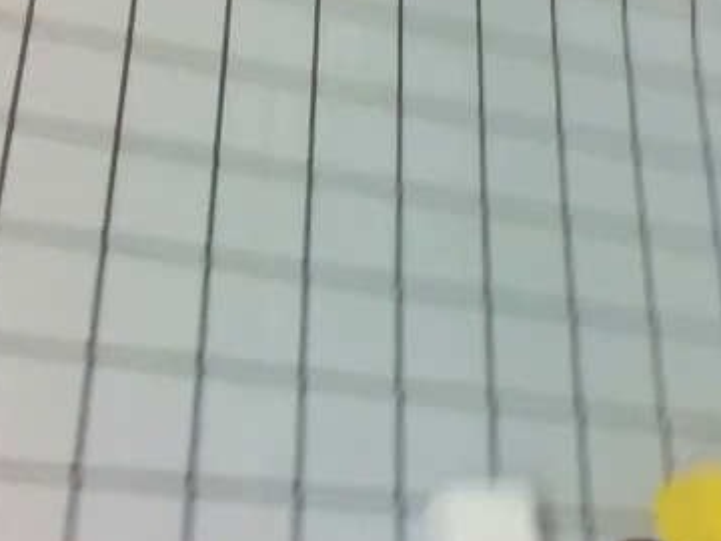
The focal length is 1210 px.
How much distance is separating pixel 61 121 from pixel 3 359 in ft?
0.355

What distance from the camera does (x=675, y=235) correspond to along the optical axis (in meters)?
0.581

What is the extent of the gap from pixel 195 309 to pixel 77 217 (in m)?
0.060

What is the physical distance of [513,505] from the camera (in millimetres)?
475

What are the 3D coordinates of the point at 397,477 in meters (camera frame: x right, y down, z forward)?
(0.015, 0.083, 0.482)

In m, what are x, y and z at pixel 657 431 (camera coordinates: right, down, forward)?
(0.132, 0.072, 0.530)

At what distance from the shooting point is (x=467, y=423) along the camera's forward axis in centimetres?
50.3

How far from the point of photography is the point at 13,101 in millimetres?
505

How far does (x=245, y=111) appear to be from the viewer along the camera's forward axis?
0.538 m

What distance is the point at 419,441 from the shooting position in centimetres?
49.3

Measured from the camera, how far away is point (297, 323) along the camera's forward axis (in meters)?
0.500

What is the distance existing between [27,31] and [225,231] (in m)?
0.119

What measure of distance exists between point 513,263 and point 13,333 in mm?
218

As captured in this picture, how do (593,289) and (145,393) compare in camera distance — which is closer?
(145,393)

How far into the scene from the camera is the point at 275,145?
535 mm

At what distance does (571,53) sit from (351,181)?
5.96 inches

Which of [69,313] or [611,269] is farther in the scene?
[611,269]

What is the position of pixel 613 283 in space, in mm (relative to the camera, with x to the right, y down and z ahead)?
(118, 6, 558)

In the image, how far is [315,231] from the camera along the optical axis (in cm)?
52.2

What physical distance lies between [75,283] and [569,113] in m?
0.258
